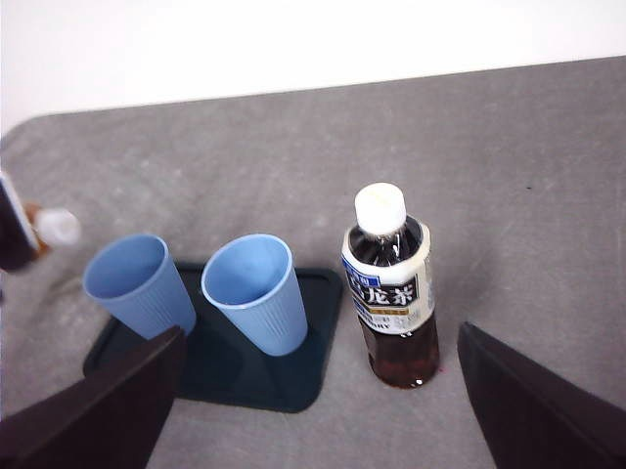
Edge to edge, the dark bottle spans 2 inches.
Along the camera's viewing axis, the dark bottle is 11 inches out.
